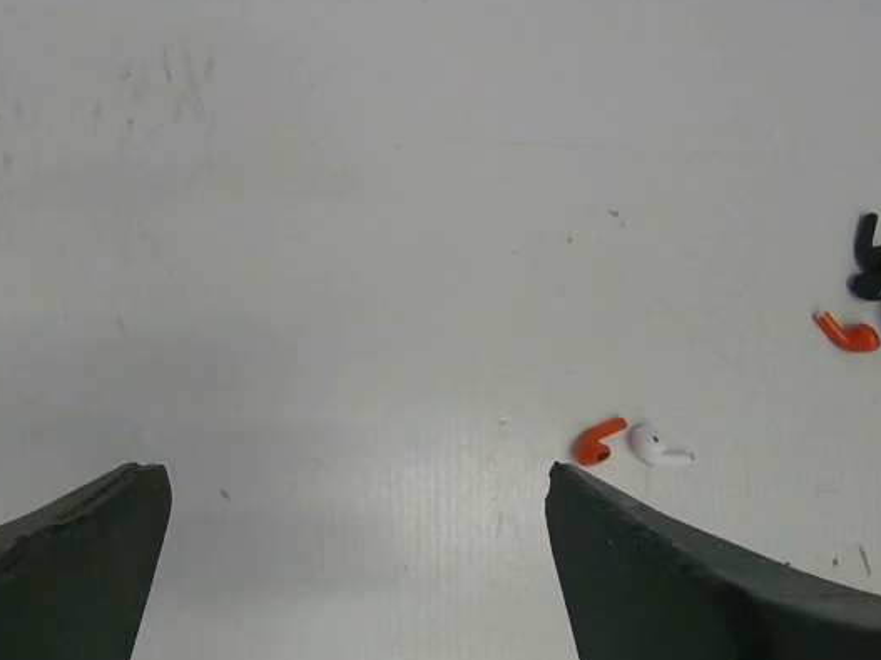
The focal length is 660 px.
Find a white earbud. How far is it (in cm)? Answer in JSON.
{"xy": [646, 441], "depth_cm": 32.0}
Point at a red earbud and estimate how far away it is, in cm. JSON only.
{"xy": [858, 336], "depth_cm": 33.0}
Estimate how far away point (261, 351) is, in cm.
30.7
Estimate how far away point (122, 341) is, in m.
0.301
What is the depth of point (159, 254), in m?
0.306
